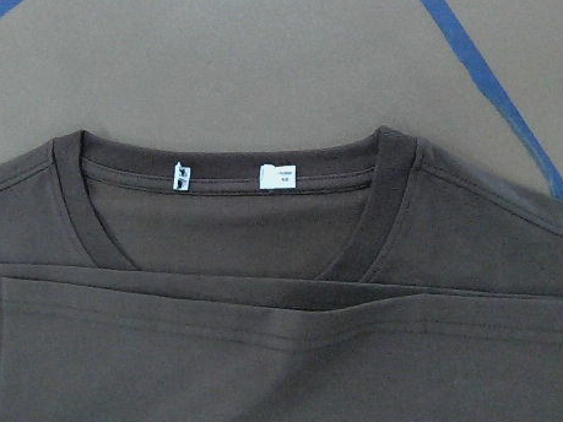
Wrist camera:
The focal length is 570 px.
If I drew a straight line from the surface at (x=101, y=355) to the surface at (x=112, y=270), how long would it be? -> about 0.049 metres
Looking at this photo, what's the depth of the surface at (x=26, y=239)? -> about 0.329 metres
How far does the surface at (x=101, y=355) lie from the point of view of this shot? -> about 0.325 metres
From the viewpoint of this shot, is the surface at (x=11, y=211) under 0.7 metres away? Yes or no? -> yes
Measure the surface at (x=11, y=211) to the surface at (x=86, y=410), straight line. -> about 0.124 metres
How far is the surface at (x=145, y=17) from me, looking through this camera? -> about 0.312 metres
